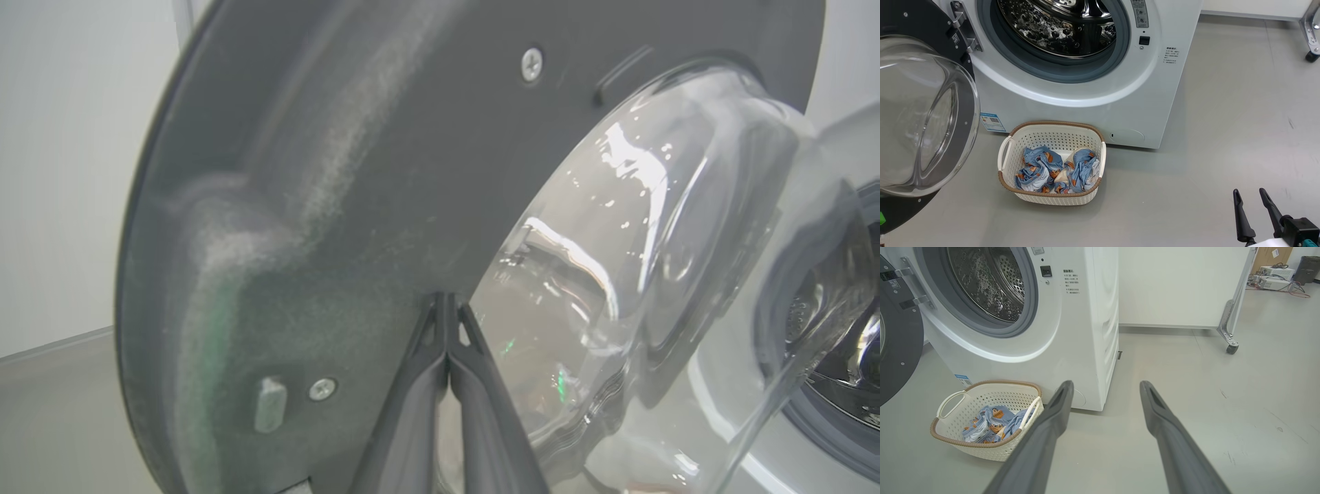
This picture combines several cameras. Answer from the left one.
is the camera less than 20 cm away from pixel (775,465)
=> No
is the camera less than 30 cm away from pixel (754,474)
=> No
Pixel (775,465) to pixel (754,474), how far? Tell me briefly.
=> Best guess: 2.5 cm.
